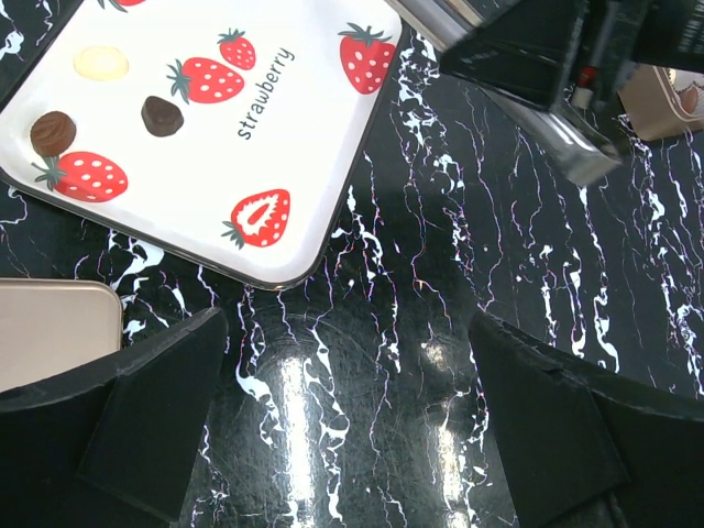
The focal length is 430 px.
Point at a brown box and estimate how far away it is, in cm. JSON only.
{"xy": [661, 98], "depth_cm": 53.1}
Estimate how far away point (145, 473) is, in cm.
9.3
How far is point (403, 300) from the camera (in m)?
0.404
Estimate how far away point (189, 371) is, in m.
0.118
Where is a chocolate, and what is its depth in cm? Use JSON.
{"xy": [52, 134], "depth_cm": 32.4}
